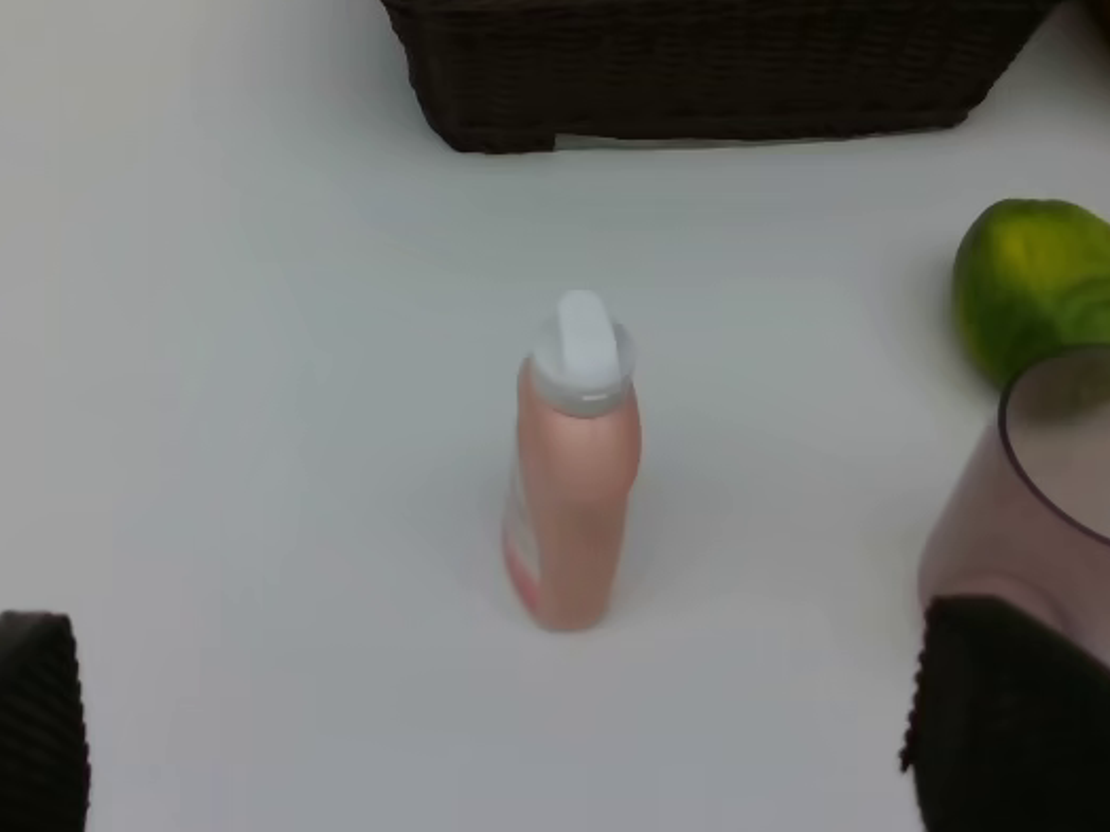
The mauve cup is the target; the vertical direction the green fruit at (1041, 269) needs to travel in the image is down.
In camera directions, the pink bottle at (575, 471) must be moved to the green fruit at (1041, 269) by 16.5 centimeters to the right, 5.8 centimeters up and 9.5 centimeters forward.
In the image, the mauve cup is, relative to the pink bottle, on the right.
